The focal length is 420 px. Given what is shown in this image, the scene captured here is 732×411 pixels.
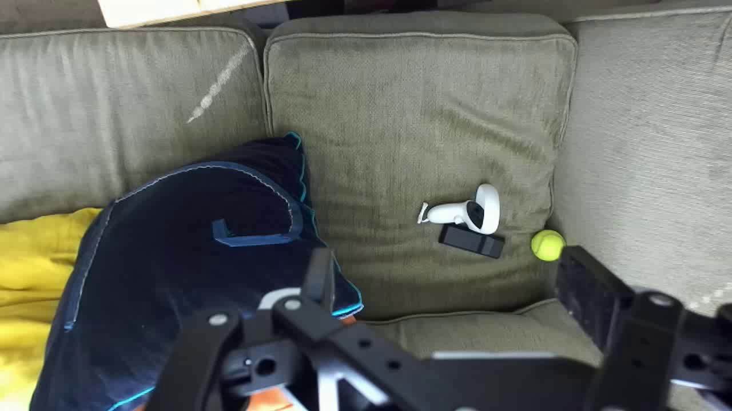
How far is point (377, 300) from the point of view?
87.8 cm

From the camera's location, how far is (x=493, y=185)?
32.32 inches

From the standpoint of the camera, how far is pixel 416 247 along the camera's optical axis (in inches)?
33.43

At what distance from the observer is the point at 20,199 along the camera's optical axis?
0.765 meters

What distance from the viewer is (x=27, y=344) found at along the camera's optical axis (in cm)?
62.2

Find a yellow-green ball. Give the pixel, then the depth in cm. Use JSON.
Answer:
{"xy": [548, 245], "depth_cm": 83.2}

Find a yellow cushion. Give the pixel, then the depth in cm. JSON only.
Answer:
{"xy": [46, 285], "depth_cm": 69.8}

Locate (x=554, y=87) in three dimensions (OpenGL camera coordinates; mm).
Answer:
(344, 223, -774)

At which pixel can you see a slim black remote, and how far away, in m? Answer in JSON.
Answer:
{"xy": [472, 240], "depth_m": 0.836}

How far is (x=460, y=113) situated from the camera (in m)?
0.769

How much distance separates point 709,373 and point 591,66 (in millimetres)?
743

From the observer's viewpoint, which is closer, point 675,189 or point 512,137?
point 675,189

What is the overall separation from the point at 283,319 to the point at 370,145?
0.683 metres

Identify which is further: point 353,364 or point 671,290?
point 671,290

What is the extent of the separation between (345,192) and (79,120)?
0.480m

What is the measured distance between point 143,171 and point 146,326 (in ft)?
1.362

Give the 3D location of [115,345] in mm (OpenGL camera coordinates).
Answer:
(-261, -143, -435)

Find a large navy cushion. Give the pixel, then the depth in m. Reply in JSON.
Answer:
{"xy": [176, 257], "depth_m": 0.492}

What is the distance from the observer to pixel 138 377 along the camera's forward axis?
0.419 metres

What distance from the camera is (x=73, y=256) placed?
71.0 cm

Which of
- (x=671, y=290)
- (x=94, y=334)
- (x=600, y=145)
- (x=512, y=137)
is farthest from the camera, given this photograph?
(x=512, y=137)
